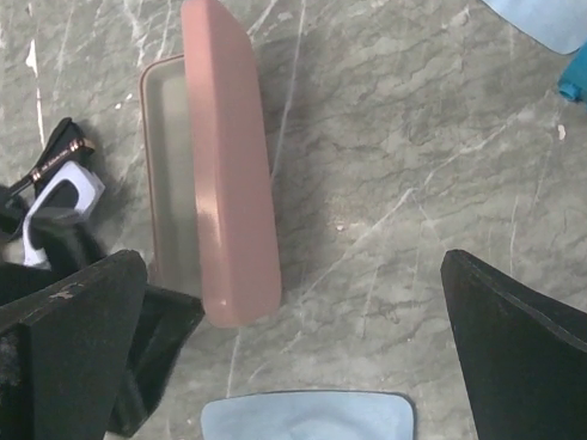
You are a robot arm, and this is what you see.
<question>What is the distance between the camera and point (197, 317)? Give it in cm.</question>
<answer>Roughly 28.5 centimetres</answer>
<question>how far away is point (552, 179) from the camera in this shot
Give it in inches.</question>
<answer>Roughly 10.5 inches</answer>
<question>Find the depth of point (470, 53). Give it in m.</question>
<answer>Roughly 0.281 metres</answer>
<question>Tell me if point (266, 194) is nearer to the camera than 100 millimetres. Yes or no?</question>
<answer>No</answer>
